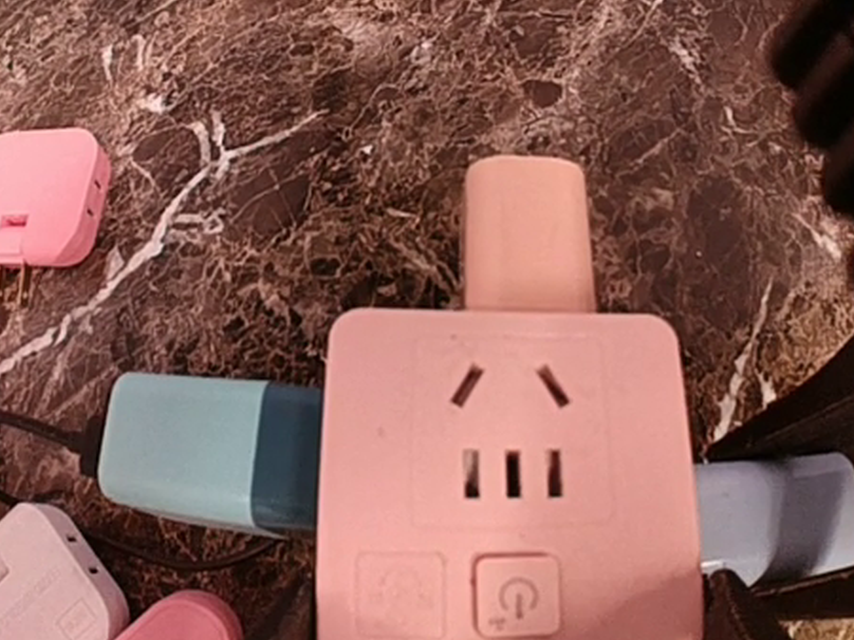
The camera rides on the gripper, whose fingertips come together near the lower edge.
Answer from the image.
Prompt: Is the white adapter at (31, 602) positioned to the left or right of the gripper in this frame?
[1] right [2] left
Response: 2

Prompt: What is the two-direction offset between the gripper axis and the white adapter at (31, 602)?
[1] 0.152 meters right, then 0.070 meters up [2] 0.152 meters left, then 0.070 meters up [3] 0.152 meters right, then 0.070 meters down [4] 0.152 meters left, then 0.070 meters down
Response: 4

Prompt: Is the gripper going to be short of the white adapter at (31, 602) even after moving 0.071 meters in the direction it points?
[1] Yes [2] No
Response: 2

